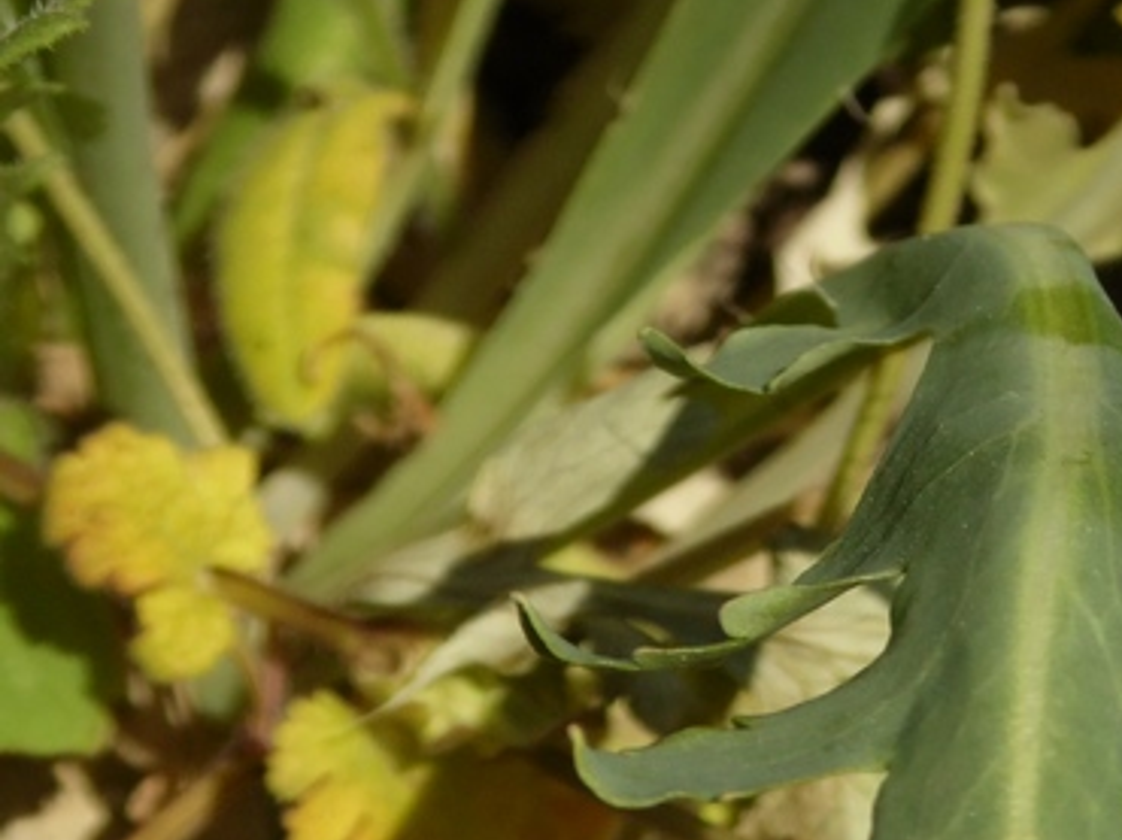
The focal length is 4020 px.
### From this vantage point, how far off is the dried leaf near <159, 538> in centimeters?
30.0

### Distance between the dried leaf near <159, 538> and the point at <1081, 389> please
Use centimeters.
7.9

### i need the depth for the point at <304, 195>
Use centimeters.
32.1

### distance from the point at <538, 37> to the point at <1081, 729> in centimeters?
13.7

